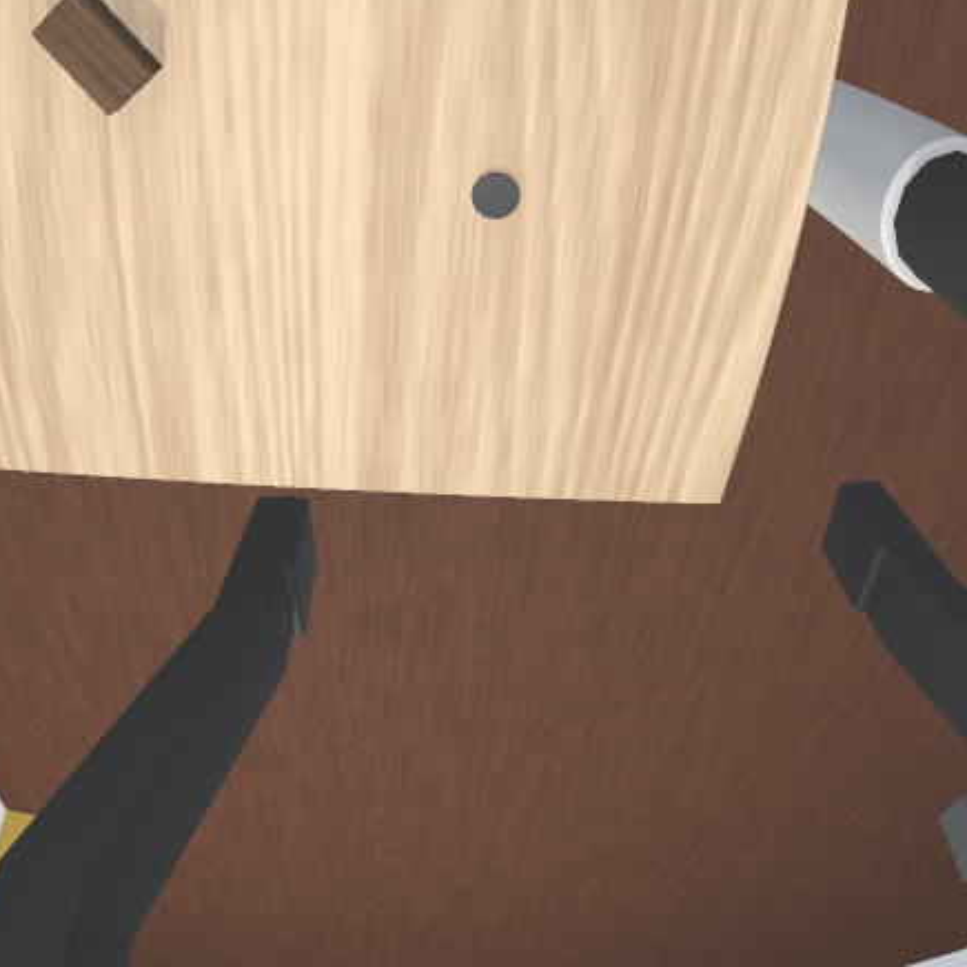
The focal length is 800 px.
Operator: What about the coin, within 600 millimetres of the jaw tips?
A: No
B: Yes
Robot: B
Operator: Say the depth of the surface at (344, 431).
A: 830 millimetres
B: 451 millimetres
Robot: B
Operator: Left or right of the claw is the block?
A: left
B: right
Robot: A
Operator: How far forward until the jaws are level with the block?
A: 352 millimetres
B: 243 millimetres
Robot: B
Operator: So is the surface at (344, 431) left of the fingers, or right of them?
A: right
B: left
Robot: B
